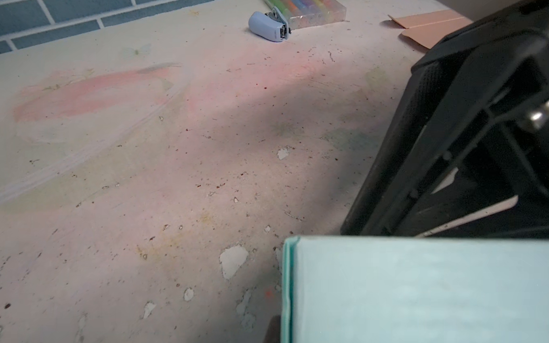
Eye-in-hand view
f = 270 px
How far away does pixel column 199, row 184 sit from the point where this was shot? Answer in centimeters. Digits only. 23.3
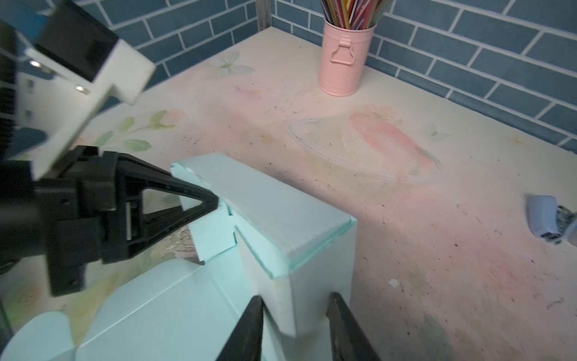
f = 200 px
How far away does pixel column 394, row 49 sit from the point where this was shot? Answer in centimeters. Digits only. 48.5
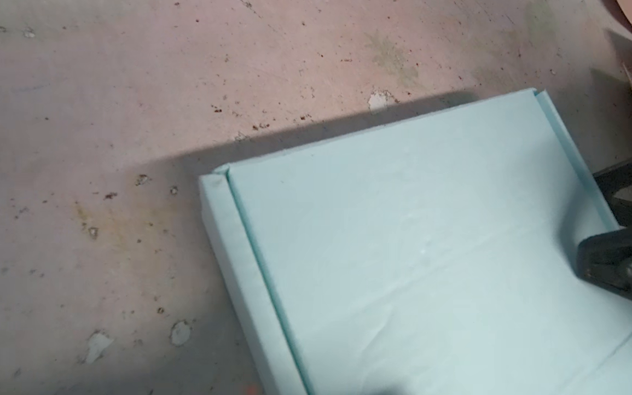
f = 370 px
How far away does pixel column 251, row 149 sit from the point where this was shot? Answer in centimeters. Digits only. 15.8
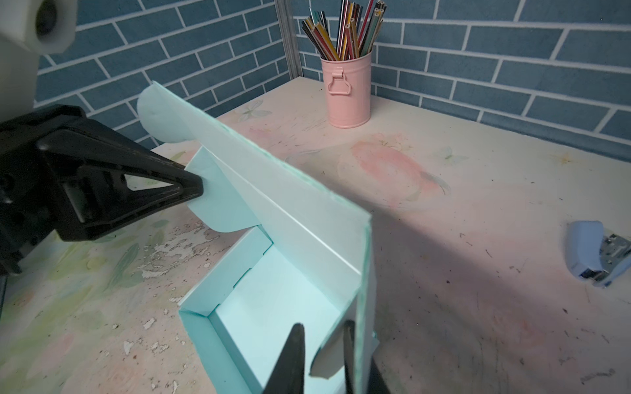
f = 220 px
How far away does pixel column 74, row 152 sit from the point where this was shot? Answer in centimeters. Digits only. 12.7
